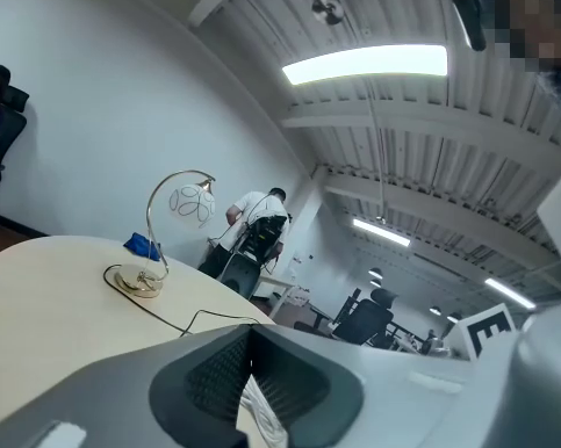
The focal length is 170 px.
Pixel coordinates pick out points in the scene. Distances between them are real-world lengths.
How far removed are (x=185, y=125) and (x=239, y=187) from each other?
3.088ft

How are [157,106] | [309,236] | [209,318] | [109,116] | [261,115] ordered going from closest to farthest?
[209,318] → [109,116] → [157,106] → [261,115] → [309,236]

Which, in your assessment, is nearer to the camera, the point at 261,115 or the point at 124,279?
the point at 124,279

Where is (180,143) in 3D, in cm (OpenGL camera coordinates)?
(-92.9, 80.2, -146.0)

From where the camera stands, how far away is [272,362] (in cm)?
7.7

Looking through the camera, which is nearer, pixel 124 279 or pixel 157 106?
pixel 124 279

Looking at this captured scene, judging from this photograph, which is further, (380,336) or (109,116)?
(380,336)

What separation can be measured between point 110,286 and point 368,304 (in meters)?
1.764

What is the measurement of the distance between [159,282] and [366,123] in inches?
84.68

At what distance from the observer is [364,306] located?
144.4 cm

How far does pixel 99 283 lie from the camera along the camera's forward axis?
0.896ft

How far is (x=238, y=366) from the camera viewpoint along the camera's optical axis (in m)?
0.079

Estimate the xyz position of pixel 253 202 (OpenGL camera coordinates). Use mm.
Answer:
(-219, 181, -1441)

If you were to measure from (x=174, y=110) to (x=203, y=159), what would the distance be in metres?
0.561

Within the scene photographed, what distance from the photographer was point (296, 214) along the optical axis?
298.2 centimetres

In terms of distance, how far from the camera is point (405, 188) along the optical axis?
2.521 metres

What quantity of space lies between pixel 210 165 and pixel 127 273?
5.352ft

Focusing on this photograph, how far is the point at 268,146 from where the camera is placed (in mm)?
2312

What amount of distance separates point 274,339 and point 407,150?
2619mm

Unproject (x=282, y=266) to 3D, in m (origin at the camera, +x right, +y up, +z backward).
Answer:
(0.049, -0.742, -3.021)

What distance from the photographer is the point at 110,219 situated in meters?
1.125

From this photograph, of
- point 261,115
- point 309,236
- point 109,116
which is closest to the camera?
point 109,116

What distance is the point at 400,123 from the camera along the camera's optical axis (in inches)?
57.33
